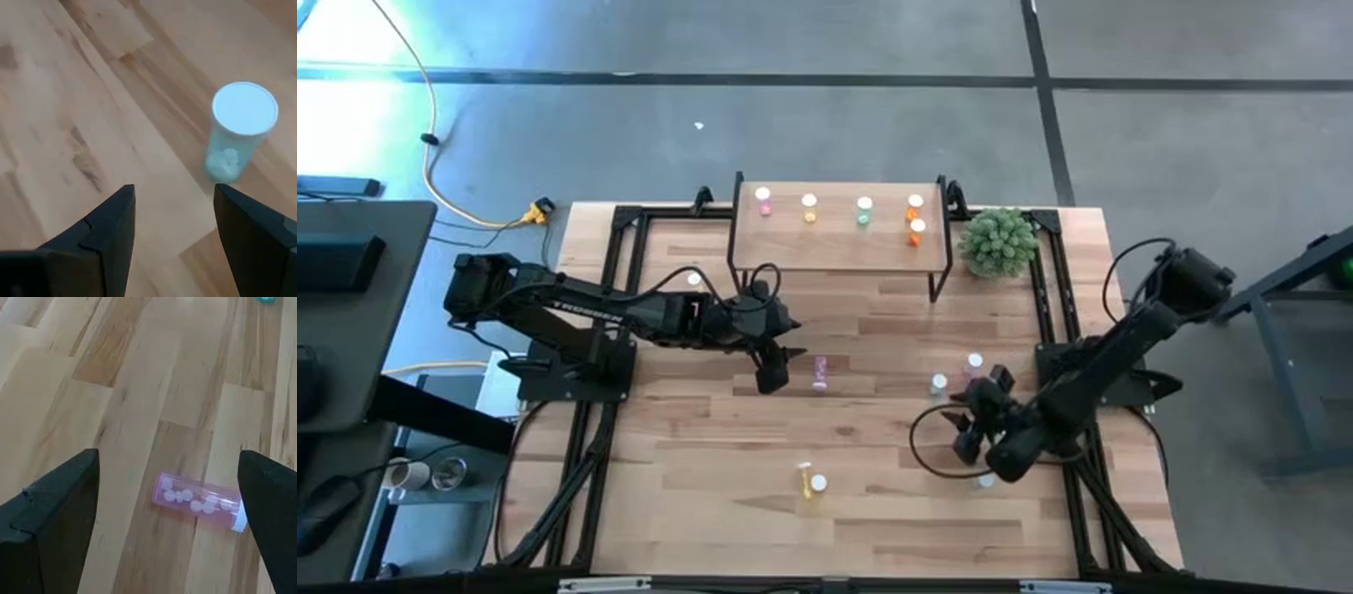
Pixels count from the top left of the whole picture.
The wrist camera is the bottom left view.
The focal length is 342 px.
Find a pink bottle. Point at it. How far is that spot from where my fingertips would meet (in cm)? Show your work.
Where the fingertips would meet: at (176, 467), depth ≈ 11.0 cm
Pink bottle: at (198, 498), depth ≈ 23.7 cm
Forward = object depth − fingertip depth = 23.7 − 11.0 = 12.7 cm
Right of the fingertips ≈ 2.7 cm
Down from the fingertips ≈ 4.4 cm
Straight-line distance = √(forward² + right² + down²) = √(12.7² + 2.7² + 4.4²) = 13.7 cm
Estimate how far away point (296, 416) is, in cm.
27.6
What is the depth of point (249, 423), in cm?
27.3
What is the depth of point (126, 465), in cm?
25.4
